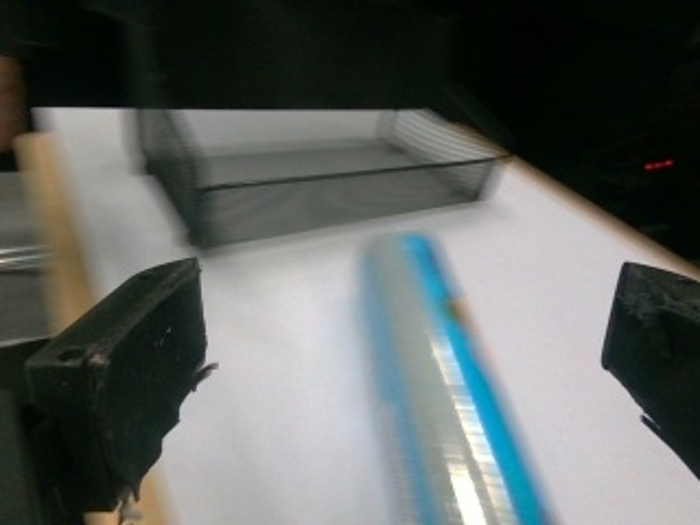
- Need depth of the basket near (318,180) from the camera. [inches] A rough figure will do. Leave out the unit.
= 14
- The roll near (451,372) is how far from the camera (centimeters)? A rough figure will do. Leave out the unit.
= 22
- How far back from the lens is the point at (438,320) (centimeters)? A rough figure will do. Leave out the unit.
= 25
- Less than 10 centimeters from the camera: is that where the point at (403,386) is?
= no
